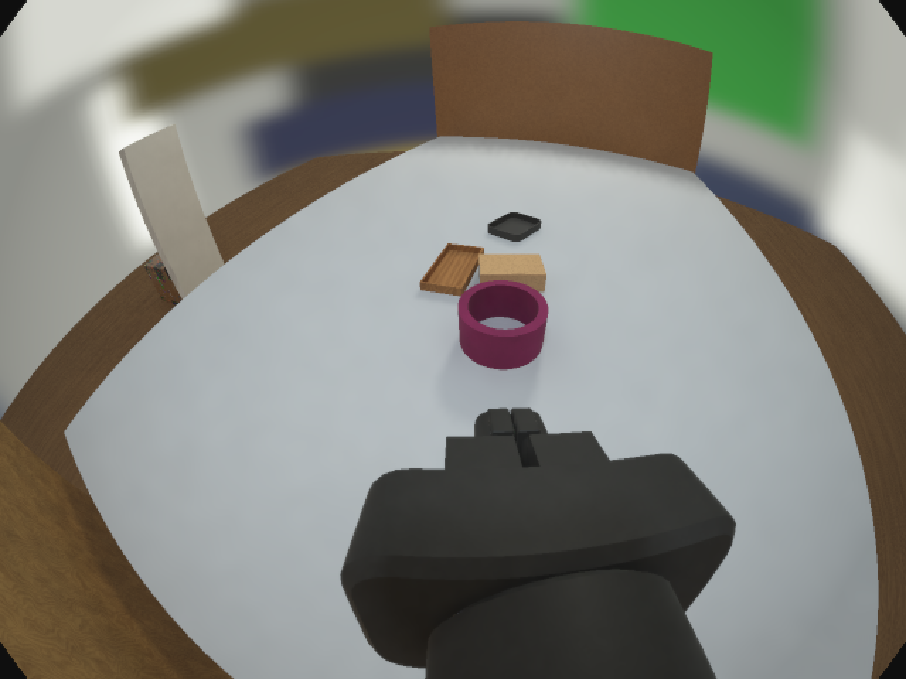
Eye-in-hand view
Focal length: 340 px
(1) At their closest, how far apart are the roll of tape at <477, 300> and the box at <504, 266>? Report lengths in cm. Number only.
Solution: 4
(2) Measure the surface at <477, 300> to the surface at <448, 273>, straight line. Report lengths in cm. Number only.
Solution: 12
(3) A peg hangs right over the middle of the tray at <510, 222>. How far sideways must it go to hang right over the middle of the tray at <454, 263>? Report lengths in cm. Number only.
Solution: 18
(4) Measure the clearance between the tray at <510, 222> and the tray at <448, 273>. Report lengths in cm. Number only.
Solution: 7
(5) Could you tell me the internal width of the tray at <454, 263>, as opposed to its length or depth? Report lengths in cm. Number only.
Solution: 6
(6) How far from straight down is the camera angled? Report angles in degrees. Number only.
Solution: 46
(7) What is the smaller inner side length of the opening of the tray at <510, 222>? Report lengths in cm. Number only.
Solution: 7
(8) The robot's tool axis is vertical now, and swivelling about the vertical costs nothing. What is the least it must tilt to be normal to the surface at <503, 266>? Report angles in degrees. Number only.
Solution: 1
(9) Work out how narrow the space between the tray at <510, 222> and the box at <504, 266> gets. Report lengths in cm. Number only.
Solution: 9
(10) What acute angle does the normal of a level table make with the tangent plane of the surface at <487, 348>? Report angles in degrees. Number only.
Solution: 0
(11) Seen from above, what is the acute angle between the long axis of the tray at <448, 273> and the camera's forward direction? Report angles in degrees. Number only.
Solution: 22
